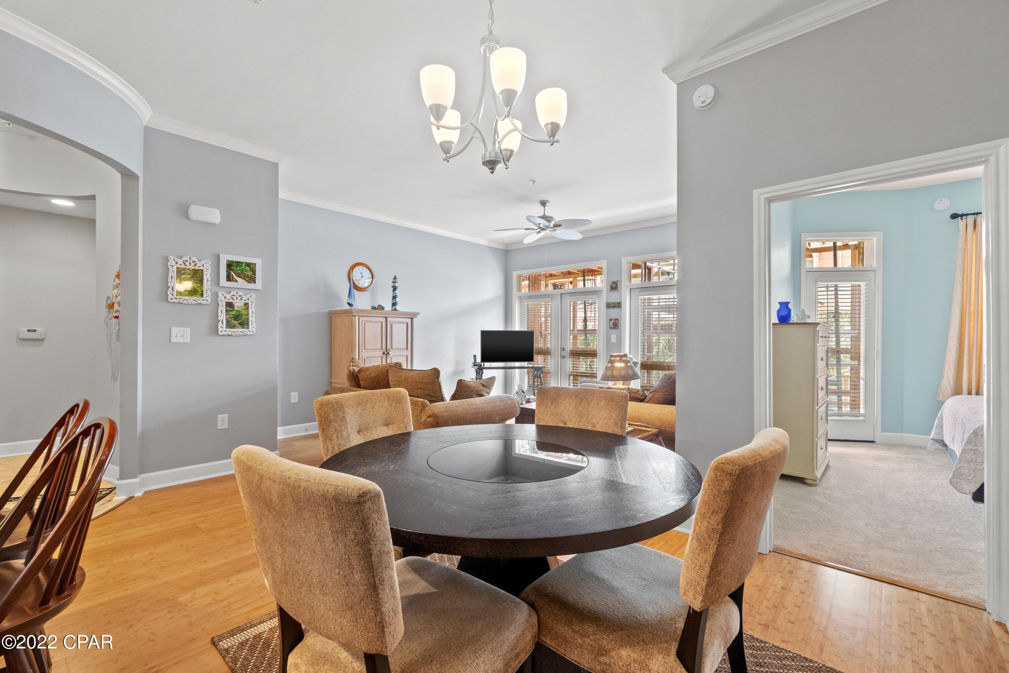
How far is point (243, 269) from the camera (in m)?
3.895
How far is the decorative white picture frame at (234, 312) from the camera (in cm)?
388.2
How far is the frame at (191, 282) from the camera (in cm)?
362.3
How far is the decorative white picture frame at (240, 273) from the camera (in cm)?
390.8
